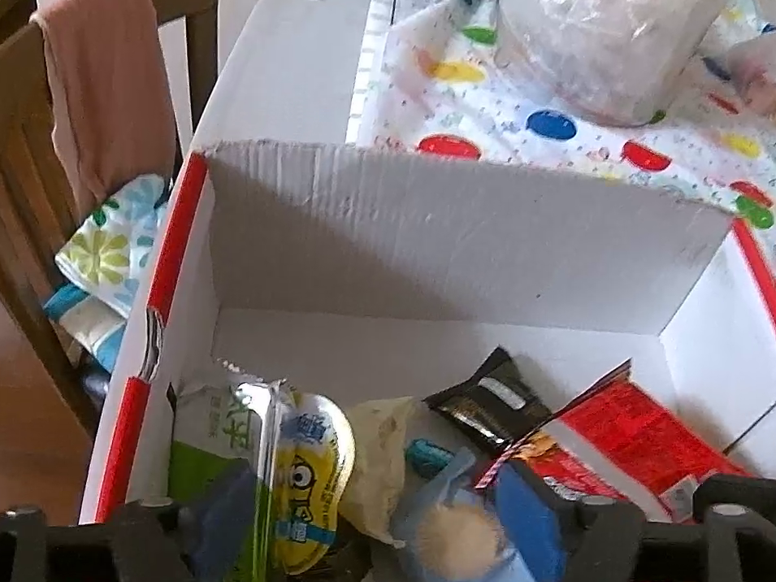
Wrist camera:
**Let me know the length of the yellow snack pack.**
About 2.7 inches, I think.

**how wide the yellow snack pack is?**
1.0 inches wide.

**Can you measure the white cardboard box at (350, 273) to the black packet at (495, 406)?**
Roughly 4.0 inches.

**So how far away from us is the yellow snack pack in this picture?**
About 8.9 inches from the camera.

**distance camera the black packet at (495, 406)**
About 11.5 inches.

